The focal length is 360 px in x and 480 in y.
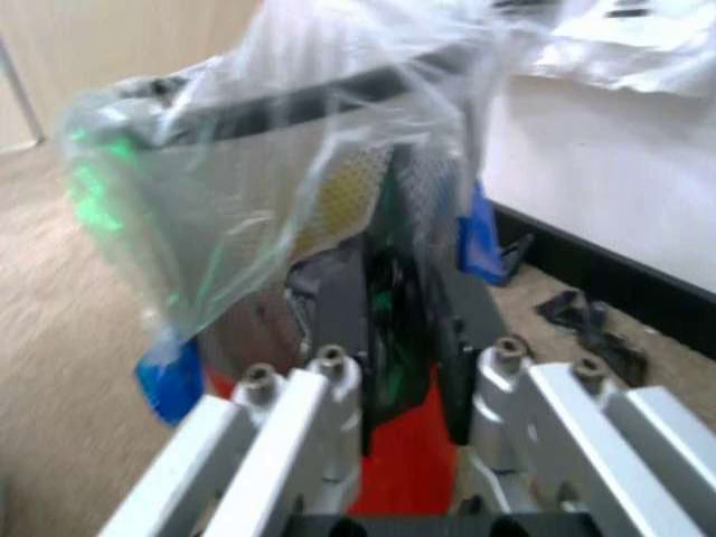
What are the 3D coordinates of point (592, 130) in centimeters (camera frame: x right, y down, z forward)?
(25.7, -11.4, 38.9)

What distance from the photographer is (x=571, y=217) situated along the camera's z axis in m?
0.440

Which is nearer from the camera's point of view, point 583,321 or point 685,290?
point 685,290

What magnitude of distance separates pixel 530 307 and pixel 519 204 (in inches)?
4.51

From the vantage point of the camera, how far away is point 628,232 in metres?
0.387

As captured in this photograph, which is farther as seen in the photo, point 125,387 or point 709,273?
point 125,387

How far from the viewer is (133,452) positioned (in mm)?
383

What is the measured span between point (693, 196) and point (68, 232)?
1143 millimetres

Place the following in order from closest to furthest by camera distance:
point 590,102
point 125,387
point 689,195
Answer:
point 689,195 → point 590,102 → point 125,387

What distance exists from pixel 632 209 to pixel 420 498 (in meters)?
0.322

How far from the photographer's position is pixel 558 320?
42.4 centimetres

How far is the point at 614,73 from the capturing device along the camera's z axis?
0.934 feet

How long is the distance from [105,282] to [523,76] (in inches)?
28.67

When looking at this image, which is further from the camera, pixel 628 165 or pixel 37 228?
pixel 37 228

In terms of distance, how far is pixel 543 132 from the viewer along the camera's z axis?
1.438 ft

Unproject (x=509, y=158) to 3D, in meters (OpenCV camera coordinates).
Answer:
(0.210, -0.114, 0.491)

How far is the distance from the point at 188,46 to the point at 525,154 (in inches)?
77.92

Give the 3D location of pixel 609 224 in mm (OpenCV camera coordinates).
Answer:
(285, -39, 403)

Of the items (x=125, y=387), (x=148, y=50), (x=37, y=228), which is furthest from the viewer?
(x=148, y=50)

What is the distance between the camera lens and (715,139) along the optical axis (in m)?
0.307

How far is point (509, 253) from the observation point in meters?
0.499

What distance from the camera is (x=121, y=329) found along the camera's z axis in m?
0.548

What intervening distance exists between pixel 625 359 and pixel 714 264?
0.320ft
